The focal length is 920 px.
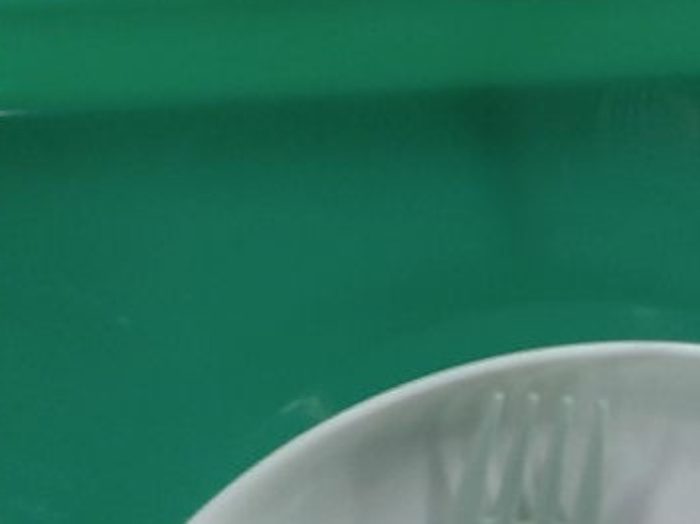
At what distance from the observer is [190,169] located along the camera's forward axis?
15.3 centimetres

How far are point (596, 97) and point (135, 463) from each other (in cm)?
9.8

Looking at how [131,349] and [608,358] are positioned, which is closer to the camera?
[608,358]

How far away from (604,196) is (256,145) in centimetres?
5.8

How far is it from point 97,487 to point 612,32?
0.11 meters

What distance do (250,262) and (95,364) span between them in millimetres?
31

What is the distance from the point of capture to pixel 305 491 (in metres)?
0.14

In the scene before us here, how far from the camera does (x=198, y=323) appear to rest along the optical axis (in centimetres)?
15.6

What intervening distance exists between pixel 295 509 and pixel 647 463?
55 millimetres

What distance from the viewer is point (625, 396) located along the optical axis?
13.8 cm

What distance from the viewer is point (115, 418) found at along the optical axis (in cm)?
15.8

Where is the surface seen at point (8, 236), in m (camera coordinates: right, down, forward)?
(-0.056, -0.004, 0.157)

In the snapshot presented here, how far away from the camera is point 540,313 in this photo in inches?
5.95

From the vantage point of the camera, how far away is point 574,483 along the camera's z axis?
0.468ft

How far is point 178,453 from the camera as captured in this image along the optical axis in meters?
0.16

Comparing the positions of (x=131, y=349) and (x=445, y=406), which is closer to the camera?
(x=445, y=406)

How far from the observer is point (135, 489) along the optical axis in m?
0.16

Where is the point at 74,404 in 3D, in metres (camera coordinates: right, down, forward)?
(-0.046, 0.024, 0.158)

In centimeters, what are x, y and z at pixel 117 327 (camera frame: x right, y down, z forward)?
(-3.9, 1.1, 15.7)

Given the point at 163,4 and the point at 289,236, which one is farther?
the point at 289,236

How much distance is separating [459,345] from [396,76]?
4.5 centimetres
